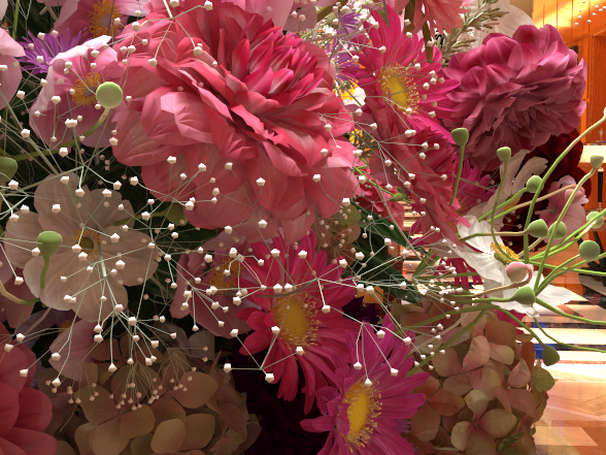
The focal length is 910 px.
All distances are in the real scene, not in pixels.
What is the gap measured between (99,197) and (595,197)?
11298 millimetres

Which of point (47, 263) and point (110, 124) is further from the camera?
point (110, 124)

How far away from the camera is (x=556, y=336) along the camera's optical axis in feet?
18.7

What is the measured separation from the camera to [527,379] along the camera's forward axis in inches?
20.3

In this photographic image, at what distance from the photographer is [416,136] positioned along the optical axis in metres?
0.45

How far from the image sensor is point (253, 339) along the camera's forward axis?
407mm

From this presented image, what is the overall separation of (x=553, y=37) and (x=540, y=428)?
0.72 m

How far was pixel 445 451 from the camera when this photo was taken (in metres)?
0.50

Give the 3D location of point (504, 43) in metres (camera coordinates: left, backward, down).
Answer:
(-0.11, -0.51, -0.10)

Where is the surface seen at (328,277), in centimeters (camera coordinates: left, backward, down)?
(-1, -46, 2)

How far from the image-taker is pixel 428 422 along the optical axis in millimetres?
499

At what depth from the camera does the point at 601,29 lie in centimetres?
1053

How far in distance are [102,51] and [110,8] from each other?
75 mm

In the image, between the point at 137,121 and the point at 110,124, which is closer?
the point at 137,121

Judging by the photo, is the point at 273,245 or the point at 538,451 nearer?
the point at 273,245

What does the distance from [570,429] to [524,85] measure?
0.72 metres

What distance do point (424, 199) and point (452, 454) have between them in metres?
0.17

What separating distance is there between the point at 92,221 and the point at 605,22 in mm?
10818

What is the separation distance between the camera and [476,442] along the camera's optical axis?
1.64ft

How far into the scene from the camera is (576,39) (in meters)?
11.6

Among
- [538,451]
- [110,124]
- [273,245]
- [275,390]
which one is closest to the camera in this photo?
[110,124]

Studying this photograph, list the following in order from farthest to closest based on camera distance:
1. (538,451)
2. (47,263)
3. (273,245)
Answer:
(538,451) → (273,245) → (47,263)

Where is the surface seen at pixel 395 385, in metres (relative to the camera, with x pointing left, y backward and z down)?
(-0.04, -0.44, 0.07)
